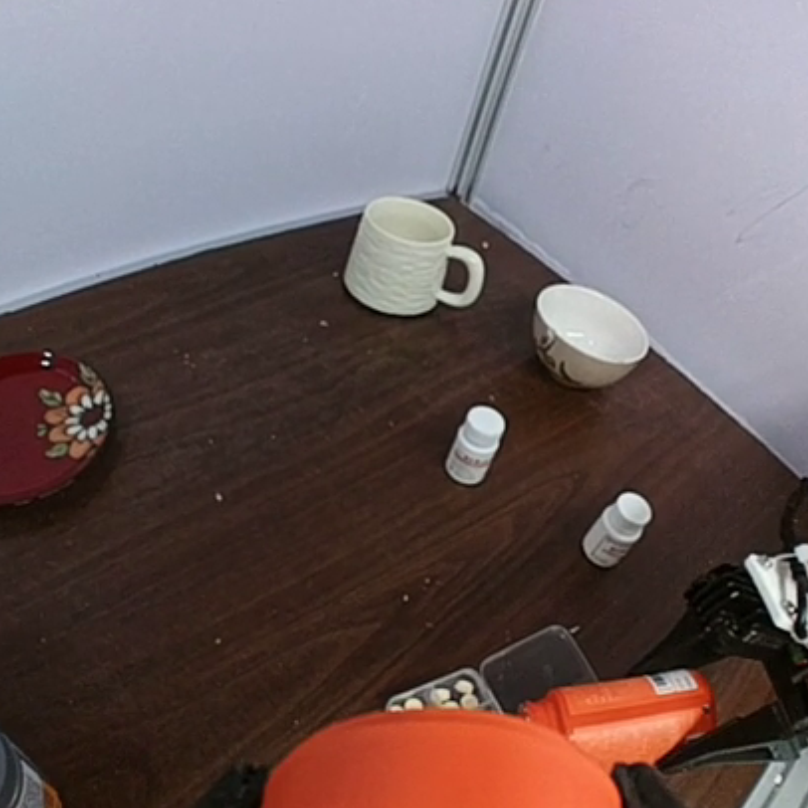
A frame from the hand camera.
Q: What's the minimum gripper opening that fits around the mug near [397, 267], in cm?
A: Best guess: 13.0 cm.
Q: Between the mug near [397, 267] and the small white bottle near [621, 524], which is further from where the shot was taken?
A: The mug is more distant.
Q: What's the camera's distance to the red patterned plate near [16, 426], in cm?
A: The depth is 44.6 cm.
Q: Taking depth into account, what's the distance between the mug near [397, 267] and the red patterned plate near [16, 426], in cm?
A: Around 36.5 cm.
